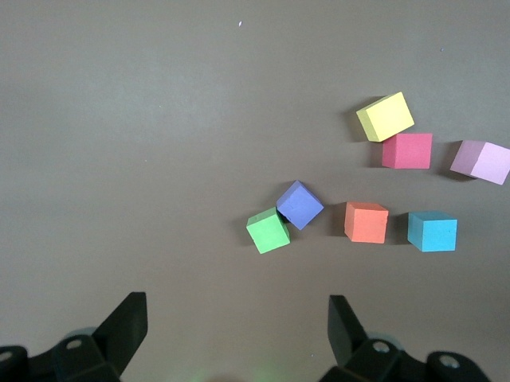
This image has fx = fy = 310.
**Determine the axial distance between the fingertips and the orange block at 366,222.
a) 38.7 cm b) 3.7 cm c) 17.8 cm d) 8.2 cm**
a

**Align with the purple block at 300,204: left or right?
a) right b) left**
a

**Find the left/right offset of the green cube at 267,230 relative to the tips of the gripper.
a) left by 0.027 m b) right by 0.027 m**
b

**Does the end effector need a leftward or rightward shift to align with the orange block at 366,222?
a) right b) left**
a

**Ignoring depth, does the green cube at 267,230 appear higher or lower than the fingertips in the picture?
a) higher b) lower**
a

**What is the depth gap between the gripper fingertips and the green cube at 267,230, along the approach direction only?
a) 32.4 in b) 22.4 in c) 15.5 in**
c

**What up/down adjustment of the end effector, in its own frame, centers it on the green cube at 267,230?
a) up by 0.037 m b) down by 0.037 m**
b

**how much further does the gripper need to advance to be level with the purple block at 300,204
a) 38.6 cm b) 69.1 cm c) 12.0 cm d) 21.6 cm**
a

